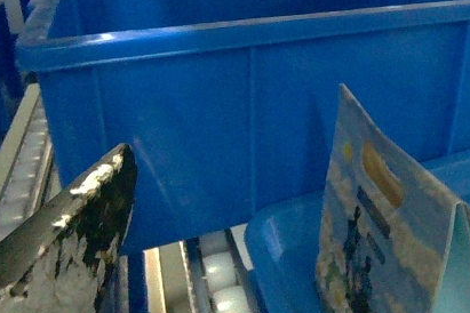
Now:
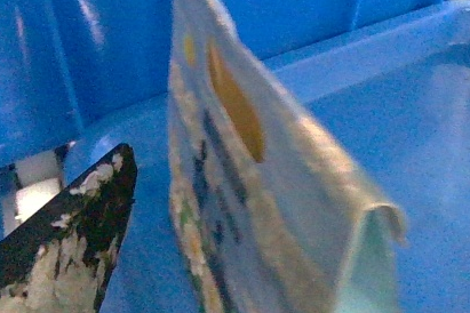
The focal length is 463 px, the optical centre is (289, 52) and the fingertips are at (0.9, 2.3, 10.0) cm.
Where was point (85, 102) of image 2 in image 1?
[258, 193]
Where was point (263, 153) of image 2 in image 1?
[401, 200]
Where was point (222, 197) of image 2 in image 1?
[371, 238]
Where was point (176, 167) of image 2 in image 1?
[327, 237]
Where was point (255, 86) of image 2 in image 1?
[398, 160]
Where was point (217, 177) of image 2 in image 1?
[367, 227]
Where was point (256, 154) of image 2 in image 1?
[396, 202]
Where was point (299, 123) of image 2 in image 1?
[423, 173]
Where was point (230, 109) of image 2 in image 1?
[378, 181]
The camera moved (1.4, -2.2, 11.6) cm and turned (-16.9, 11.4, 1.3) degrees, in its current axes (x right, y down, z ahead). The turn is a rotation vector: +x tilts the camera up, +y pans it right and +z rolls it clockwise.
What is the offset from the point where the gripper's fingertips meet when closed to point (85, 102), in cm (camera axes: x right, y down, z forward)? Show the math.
In image 1: (258, 193)
Lens distortion: small
With the camera's turn undone = (258, 193) rotated by (16.9, -11.4, -1.3) degrees = (168, 56)
Shift in x = 168 - 85 = 83 px
Pixels from centre = 168 - 289 = -121 px
Depth = (focal length * move right - pixels from centre * move ahead) / shift = (463 * 1.4 - (-121) * 11.6) / 83 = (648.2 - (-1403.6)) / 83 = 2051.8 / 83 = 24.7 cm
Right of the camera = (x - centre x) * depth / focal length = (85 - 289) * 24.7 / 463 = -10.9 cm
Down from the camera = (y - centre y) * depth / focal length = (102 - 52) * 24.7 / 463 = 2.7 cm
Offset = (right, down, depth) - fingertips = (-10.9, 2.7, 24.7) - (0.9, 2.3, 10.0) = (-11.8, 0.4, 14.7) cm
Would the fingertips close on that exact spot? no
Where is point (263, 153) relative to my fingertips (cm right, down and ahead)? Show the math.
In image 1: (401, 200)
Lens distortion: small
With the camera's turn undone = (401, 200) rotated by (16.9, -11.4, -1.3) degrees = (305, 55)
Shift in y = 55 - 153 = -98 px
Pixels from centre = 55 - 52 = 3 px
Depth = (focal length * move down - pixels from centre * move ahead) / shift = (463 * (-2.2) - 3 * 11.6) / (-98) = (-1018.6 - 34.8) / (-98) = -1053.4 / (-98) = 10.7 cm
Right of the camera = (x - centre x) * depth / focal length = (263 - 289) * 10.7 / 463 = -0.6 cm
Down from the camera = (y - centre y) * depth / focal length = (153 - 52) * 10.7 / 463 = 2.3 cm
Offset = (right, down, depth) - fingertips = (-0.6, 2.3, 10.7) - (0.9, 2.3, 10.0) = (-1.5, 0.0, 0.7) cm
Would the fingertips close on that exact spot? maybe
